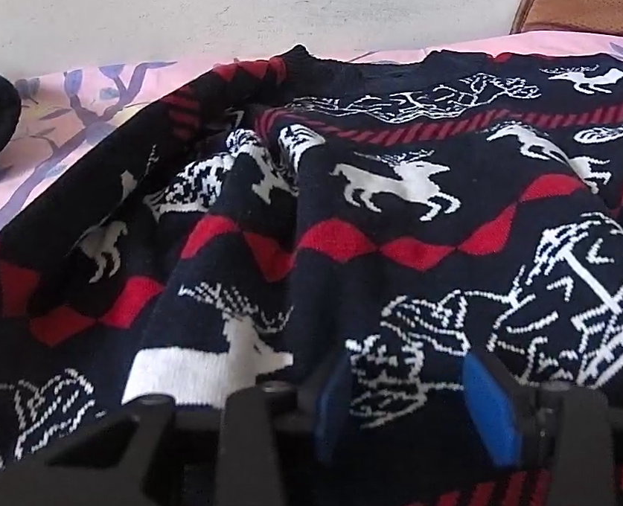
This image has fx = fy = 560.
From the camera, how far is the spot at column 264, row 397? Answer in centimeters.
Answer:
Looks like 10.0 cm.
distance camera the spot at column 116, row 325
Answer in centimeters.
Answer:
Its depth is about 19.1 cm.
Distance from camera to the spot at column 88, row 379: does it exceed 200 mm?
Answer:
no
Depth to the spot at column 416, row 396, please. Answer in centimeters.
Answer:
About 15.0 cm from the camera.
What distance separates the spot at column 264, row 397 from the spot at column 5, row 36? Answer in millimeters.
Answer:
The distance is about 486 mm.
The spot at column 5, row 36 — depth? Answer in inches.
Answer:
16.9 in or so.
